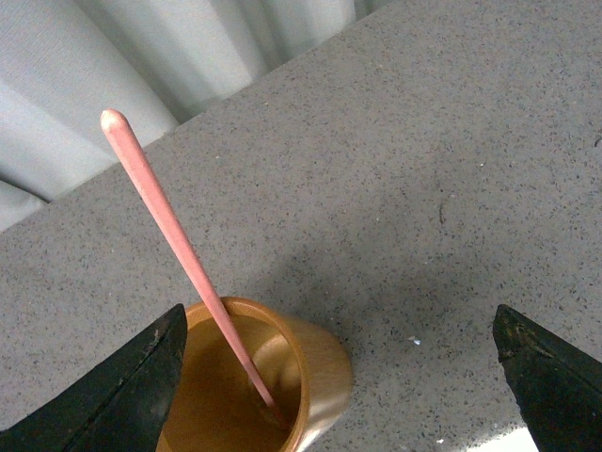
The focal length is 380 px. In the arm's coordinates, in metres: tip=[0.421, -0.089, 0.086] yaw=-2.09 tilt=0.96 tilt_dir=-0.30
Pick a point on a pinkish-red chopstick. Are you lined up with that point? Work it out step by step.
Pinkish-red chopstick: at (118, 131)
Spot straight below the gripper: (388, 362)
Offset right in the picture: about -0.059 m
Offset up in the picture: about 0.053 m
Picture right, in the arm's axes = (cos(yaw), sin(yaw)) = (cos(-2.09), sin(-2.09)) = (-0.496, -0.868)
Picture up, in the arm's axes = (-sin(yaw), cos(yaw)) = (0.868, -0.496)
Move = offset right * picture right + offset up * picture up = -0.059 * (-0.496, -0.868) + 0.053 * (0.868, -0.496) = (0.075, 0.025) m
Target = tip + move = (0.421, -0.089) + (0.075, 0.025) = (0.496, -0.064) m
Distance to move = sqrt(0.075^2 + 0.025^2) = 0.079 m
Lined up (within 0.02 m)? 0.079 >= 0.02, so no
